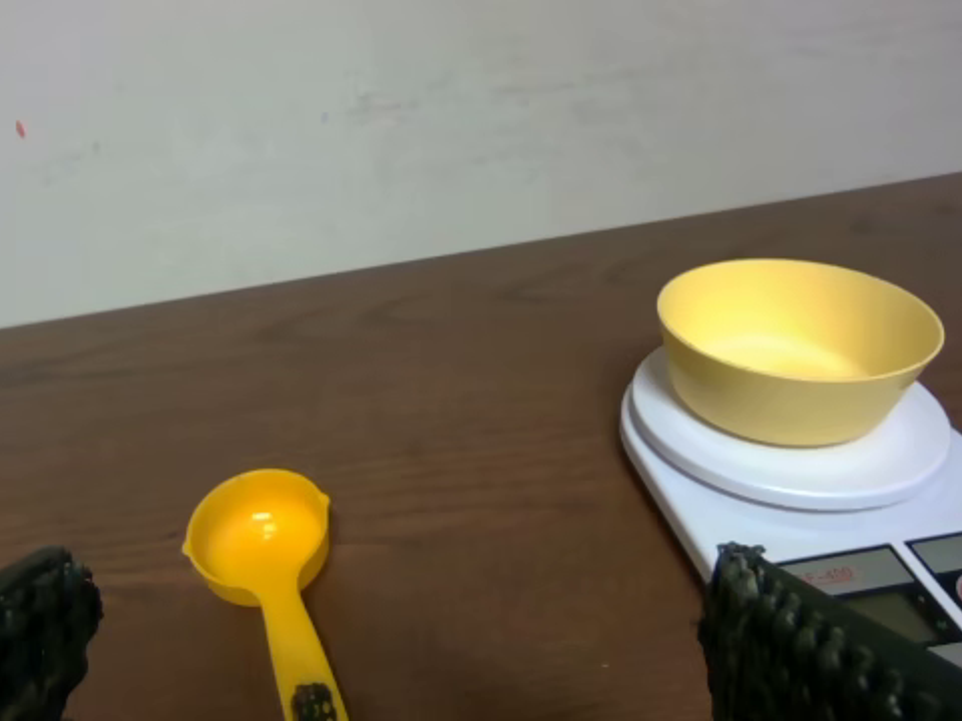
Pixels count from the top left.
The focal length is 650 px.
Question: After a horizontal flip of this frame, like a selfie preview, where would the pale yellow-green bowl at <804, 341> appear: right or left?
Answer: Left

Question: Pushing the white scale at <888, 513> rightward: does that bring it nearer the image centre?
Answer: No

